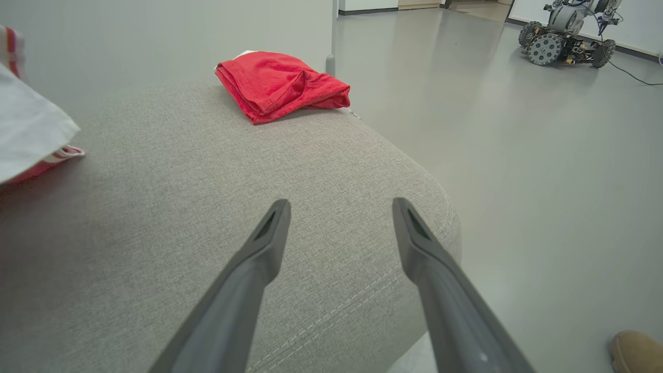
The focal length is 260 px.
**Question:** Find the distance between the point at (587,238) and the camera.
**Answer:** Maybe 70.7cm.

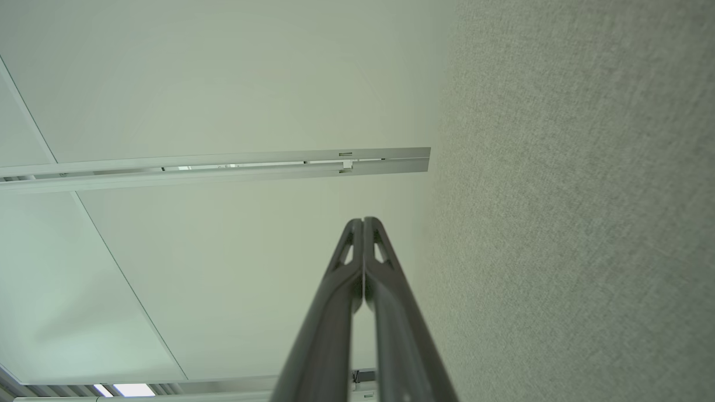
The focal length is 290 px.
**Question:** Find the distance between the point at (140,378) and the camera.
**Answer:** Maybe 117.9cm.

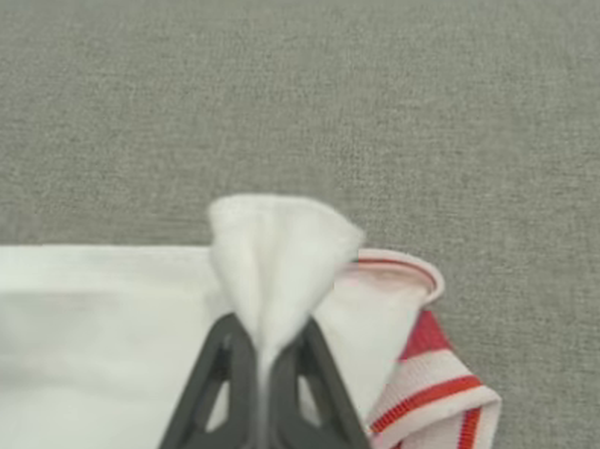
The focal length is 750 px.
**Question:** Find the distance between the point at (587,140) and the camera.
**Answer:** Maybe 26.6cm.

